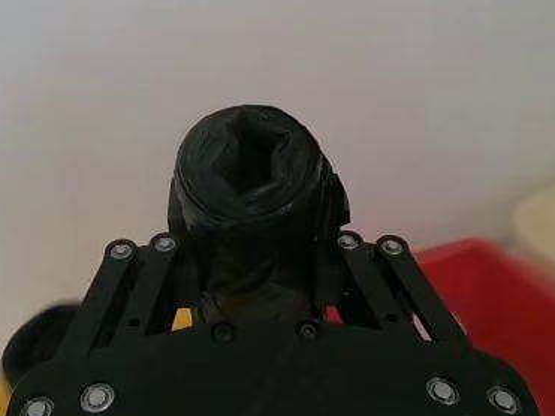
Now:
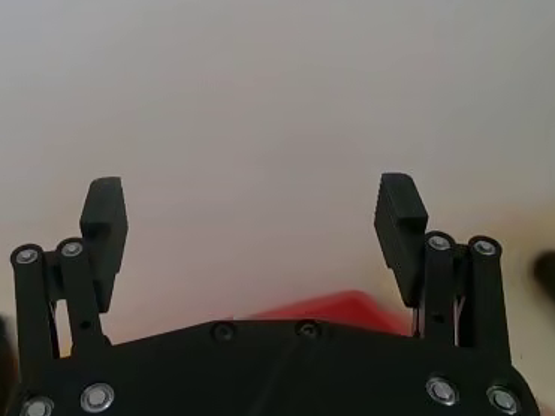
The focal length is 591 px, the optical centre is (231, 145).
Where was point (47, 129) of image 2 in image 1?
[98, 66]
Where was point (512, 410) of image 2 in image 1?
on the gripper
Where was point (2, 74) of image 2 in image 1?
[39, 2]
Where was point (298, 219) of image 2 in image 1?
[389, 150]
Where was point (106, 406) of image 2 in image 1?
on the gripper
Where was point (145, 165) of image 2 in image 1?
[215, 100]
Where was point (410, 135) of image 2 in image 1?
[515, 44]
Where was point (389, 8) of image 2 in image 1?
out of view
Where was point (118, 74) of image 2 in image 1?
out of view
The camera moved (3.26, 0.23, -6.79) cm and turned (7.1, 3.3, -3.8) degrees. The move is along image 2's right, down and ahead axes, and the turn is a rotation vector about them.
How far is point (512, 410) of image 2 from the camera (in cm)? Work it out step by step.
Same point in image 1: it moves with the camera, so can't triangulate
Depth ≈ 10.1 cm
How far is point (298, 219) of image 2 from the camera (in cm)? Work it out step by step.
Same point in image 1: (389, 150)
Lens distortion: small
Corrected for the turn = (389, 150) rotated by (-7.1, -3.3, 3.8) degrees = (351, 232)
Shift in x = 351 - 298 = 53 px
Pixels from centre = 351 - 231 = 120 px
Depth = (focal length * move right - pixels from centre * move ahead) / shift = (591 * 3.26 - 120 * (-6.79)) / 53 = (1926.66 - (-814.8)) / 53 = 2741.46 / 53 = 51.7 cm
